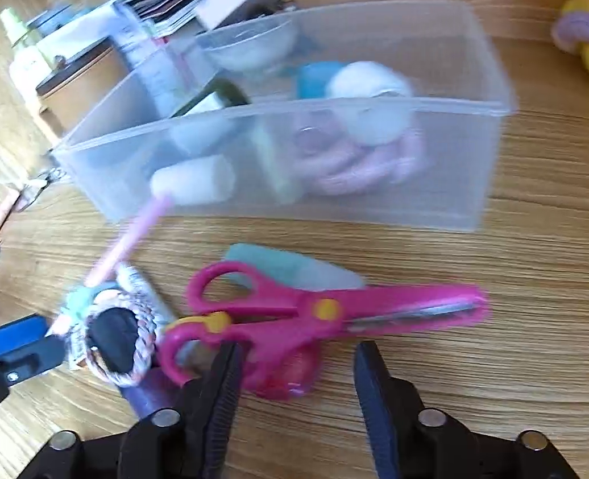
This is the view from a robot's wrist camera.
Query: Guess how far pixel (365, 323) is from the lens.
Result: about 0.129 meters
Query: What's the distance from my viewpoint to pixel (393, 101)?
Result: about 0.113 meters
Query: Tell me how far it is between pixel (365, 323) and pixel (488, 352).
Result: about 0.053 meters
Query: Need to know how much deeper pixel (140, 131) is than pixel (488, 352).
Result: about 0.039 meters
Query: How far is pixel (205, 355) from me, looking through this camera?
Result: about 0.145 meters
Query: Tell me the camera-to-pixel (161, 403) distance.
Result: about 0.122 meters
